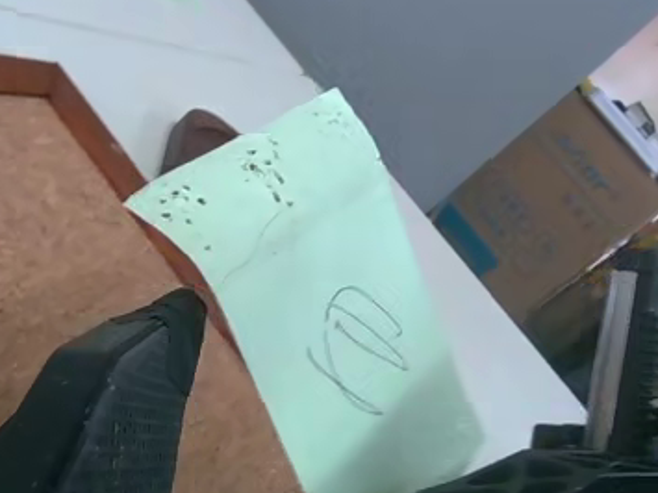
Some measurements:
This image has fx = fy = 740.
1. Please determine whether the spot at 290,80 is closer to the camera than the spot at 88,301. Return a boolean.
false
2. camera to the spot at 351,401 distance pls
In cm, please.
11.4
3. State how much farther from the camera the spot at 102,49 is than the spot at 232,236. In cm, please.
25.3
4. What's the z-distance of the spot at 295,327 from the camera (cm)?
11.1
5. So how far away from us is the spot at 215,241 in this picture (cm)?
10.3
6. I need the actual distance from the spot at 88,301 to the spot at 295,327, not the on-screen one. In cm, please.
11.8
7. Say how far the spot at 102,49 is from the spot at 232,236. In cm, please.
28.6
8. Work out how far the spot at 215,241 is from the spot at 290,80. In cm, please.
48.5
